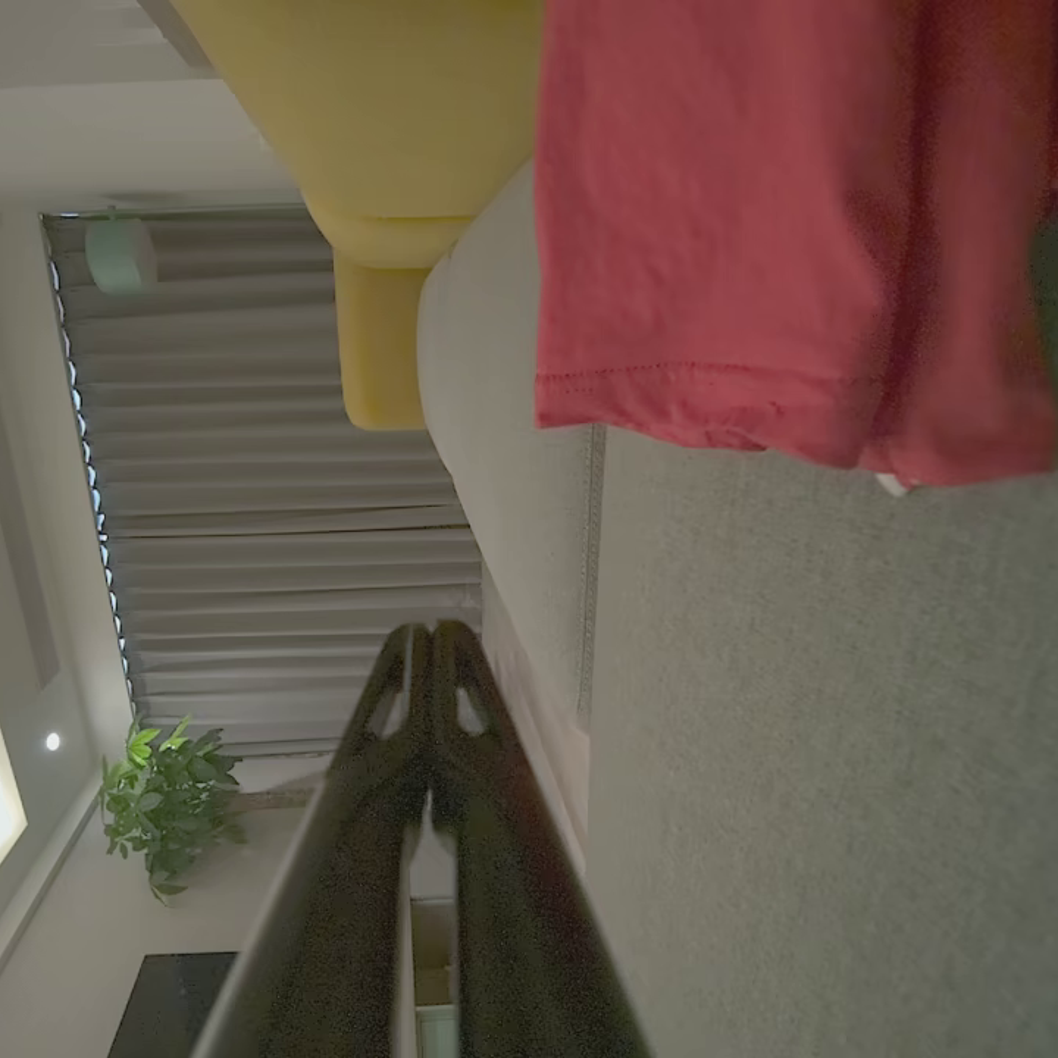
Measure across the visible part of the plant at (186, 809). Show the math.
Real size ≈ 56.4 cm
Edge pixels: (105, 819), (230, 804)
Size in the image = √((230 − 105)² + (819 − 804)²) = 126 px
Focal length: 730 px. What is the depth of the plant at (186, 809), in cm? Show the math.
Distance from the camera = focal length × real size ÷ size in the image = 730 × 56.4 ÷ 126 = 326.8 cm
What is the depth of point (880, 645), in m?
0.16
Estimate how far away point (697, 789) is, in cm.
25.8
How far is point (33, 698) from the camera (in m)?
3.54
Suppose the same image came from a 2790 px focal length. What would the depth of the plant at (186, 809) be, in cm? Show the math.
Distance from the camera = focal length × real size ÷ size in the image = 2790 × 56.4 ÷ 126 = 1248.9 cm
